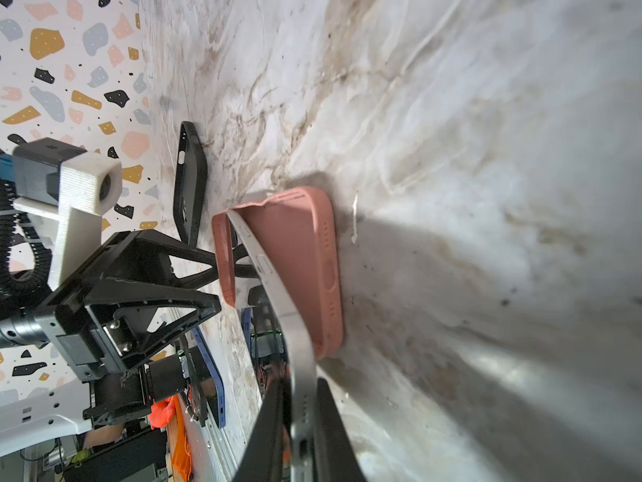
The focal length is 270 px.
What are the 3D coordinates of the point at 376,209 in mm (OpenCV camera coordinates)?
(20, -10, 100)

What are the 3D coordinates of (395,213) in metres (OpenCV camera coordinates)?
(0.025, -0.009, 0.094)

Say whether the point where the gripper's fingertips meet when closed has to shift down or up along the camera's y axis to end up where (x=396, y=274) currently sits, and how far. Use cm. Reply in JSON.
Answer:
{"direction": "up", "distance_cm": 3.9}

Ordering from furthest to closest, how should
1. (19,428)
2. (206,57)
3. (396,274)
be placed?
(19,428)
(206,57)
(396,274)

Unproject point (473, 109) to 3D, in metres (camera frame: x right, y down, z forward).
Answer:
(0.038, -0.031, 0.072)

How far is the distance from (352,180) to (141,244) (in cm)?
20.3

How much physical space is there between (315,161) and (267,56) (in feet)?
0.228

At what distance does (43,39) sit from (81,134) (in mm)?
160

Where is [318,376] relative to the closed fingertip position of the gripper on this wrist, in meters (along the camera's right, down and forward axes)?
(0.007, 0.018, 0.050)

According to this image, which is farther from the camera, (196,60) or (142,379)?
(142,379)

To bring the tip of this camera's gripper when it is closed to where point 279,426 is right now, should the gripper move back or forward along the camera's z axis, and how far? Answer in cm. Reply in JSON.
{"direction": "back", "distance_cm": 2.3}

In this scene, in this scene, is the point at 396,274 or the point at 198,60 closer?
the point at 396,274

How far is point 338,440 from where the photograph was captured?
67 mm

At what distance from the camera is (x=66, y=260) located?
16.8cm

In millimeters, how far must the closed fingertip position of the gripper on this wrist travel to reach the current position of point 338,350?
38

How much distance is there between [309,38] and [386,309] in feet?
0.363

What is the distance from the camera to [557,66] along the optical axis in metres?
0.059

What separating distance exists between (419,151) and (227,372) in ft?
0.978

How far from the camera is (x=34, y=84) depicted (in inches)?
18.53

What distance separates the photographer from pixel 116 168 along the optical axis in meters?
0.172

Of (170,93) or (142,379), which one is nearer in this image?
(170,93)

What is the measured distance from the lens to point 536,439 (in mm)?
71

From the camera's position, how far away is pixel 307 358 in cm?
7.6

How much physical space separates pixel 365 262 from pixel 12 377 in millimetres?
914

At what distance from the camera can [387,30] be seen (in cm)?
8.8

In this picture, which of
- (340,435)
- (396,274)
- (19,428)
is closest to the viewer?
(340,435)

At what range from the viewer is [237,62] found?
0.575ft
